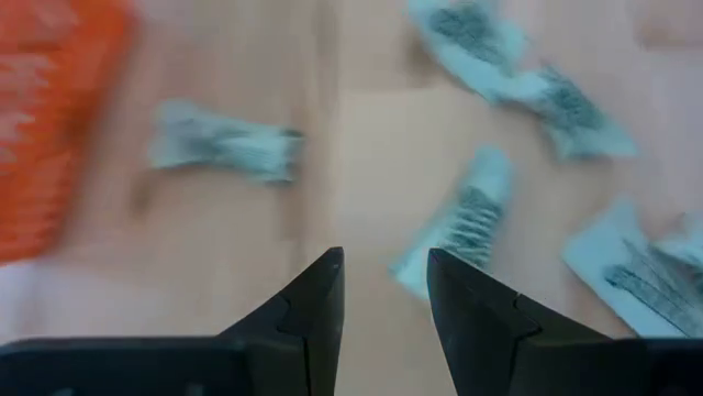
offset from gripper axis to the bright orange-red slotted plastic tray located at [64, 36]	119 millimeters left and 68 millimeters up.
end effector to the bright orange-red slotted plastic tray axial	48 millimeters.
